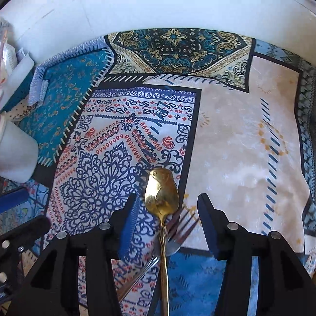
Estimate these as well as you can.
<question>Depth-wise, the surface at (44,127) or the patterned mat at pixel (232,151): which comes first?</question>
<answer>Of the surface at (44,127) and the patterned mat at pixel (232,151), the one in front from the camera's view is the patterned mat at pixel (232,151).</answer>
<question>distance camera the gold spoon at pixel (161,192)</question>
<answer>The distance between the lens and the gold spoon at pixel (161,192) is 13.3 cm.</answer>
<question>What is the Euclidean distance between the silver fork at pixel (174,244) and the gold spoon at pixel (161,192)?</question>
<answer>Measured point to point, the silver fork at pixel (174,244) and the gold spoon at pixel (161,192) are 5.5 cm apart.</answer>
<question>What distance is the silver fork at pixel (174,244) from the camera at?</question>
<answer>From where the picture was taken, the silver fork at pixel (174,244) is about 12.7 cm away.</answer>
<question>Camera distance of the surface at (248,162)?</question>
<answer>The surface at (248,162) is at a depth of 14.2 cm.</answer>
